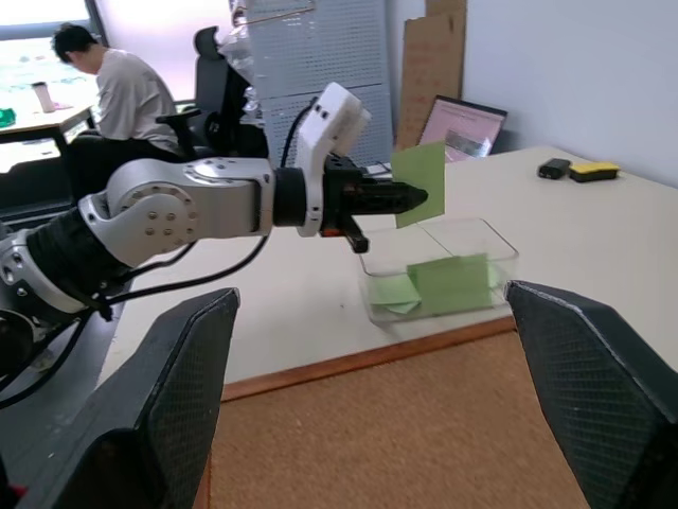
<question>The spot at (598, 402) closer than the spot at (363, 328)?
a) No
b) Yes</question>
<answer>b)</answer>
<question>How far away from the viewer does the spot at (382, 353) sit?
a) 13.7 in
b) 19.9 in
c) 9.4 in
d) 6.5 in</question>
<answer>a)</answer>
<question>Between the spot at (471, 80) and the spot at (380, 444), which is at greater depth?
a) the spot at (380, 444)
b) the spot at (471, 80)</question>
<answer>b)</answer>
<question>What distance separates the spot at (203, 347) from the camera?
a) 5.1 in
b) 3.1 in
c) 1.9 in
d) 8.3 in</question>
<answer>b)</answer>
<question>What's the depth to the spot at (391, 424)?
a) 11.3 in
b) 22.3 in
c) 44.1 in</question>
<answer>a)</answer>
